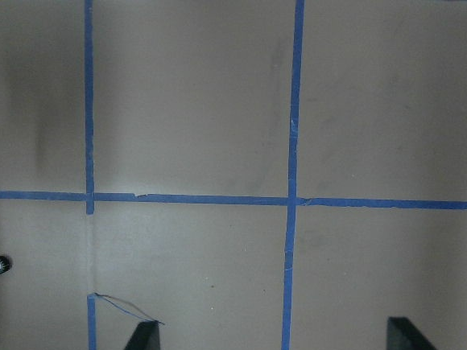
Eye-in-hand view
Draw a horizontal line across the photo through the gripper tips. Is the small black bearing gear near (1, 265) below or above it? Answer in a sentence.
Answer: The small black bearing gear near (1, 265) appears above the gripper tips in the photo.
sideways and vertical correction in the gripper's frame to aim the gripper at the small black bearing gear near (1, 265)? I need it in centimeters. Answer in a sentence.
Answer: To center the small black bearing gear near (1, 265) on the tool axis, the gripper moves 31.3 centimeters left and 6.5 centimeters down.
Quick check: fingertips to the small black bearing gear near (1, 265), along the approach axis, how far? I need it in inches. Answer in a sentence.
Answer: Depth-wise, along the approach, the small black bearing gear near (1, 265) lies in front of the fingers by 11.7 inches.
